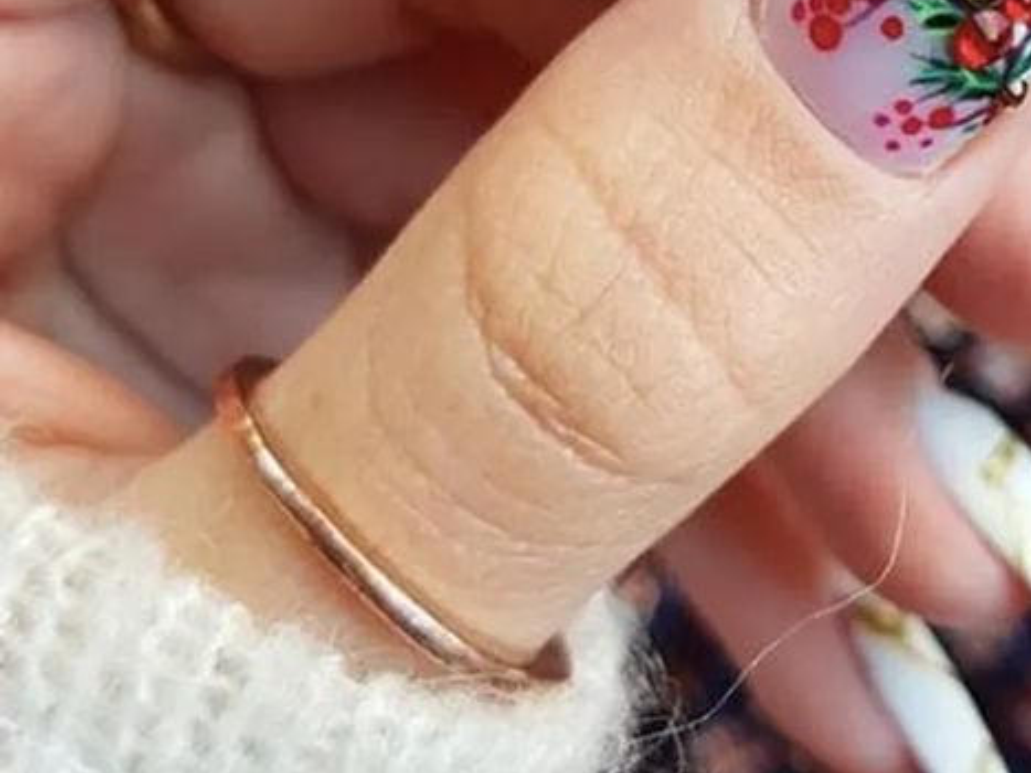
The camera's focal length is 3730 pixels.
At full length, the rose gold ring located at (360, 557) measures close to 2.2 cm.
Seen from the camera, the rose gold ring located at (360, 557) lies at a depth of 18.9 cm.
